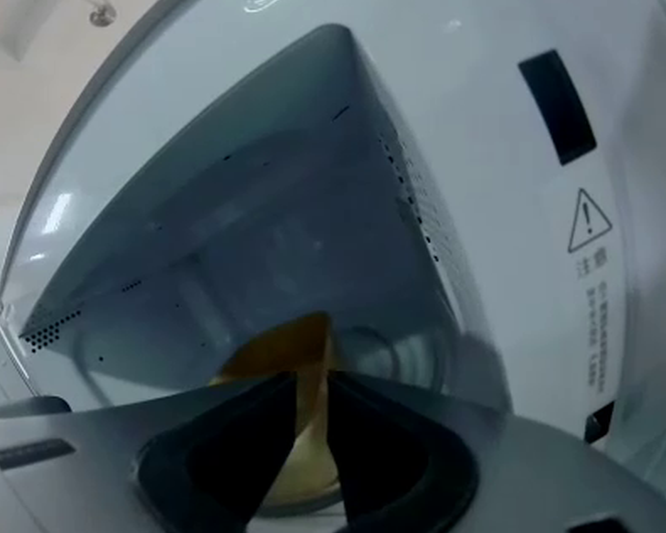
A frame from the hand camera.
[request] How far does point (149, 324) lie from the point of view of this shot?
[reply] Around 24.9 centimeters
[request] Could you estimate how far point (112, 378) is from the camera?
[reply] Around 18.3 centimeters
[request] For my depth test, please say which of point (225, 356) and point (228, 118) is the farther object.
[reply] Point (225, 356)
